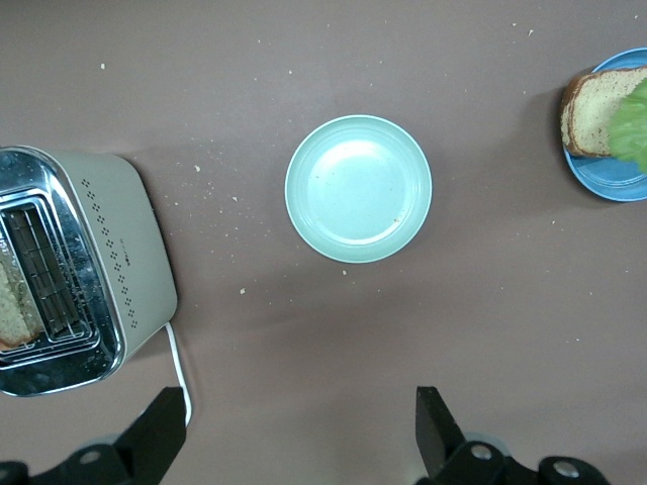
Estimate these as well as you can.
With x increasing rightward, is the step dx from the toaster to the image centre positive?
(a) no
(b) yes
b

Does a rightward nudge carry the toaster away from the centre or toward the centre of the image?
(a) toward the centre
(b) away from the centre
a

